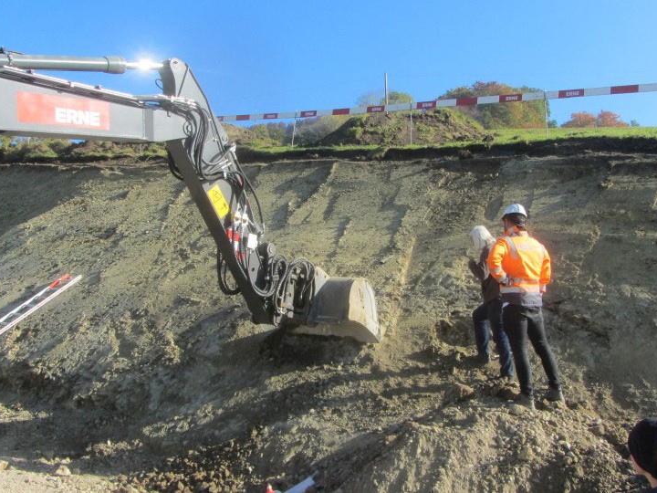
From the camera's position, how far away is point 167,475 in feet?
20.2

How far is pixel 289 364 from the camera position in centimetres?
753

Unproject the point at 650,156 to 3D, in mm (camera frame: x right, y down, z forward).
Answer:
(5042, -1409, 10379)

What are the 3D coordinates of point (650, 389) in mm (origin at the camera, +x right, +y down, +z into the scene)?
(3163, 1404, 6510)

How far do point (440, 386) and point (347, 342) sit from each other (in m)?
1.29

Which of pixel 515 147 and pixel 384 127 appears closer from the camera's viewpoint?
pixel 515 147

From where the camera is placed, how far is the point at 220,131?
264 inches

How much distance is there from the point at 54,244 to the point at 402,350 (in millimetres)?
8386

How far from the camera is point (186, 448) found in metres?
6.67

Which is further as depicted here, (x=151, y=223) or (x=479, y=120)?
(x=479, y=120)

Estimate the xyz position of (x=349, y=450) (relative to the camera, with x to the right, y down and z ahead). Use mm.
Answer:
(173, 1720, 5568)

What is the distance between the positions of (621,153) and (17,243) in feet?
38.0

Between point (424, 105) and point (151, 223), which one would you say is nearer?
point (151, 223)

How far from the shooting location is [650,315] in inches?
289

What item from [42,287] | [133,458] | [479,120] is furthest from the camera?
[479,120]

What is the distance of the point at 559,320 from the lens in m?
7.60

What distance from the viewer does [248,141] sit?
1891cm

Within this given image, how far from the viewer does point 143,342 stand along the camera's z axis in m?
8.80

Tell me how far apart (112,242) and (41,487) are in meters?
7.00

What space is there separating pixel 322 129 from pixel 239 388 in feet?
65.3

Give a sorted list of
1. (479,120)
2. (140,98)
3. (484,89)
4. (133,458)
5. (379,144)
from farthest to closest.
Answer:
(484,89)
(479,120)
(379,144)
(133,458)
(140,98)

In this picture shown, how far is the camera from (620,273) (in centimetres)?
807

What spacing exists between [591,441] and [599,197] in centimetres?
560
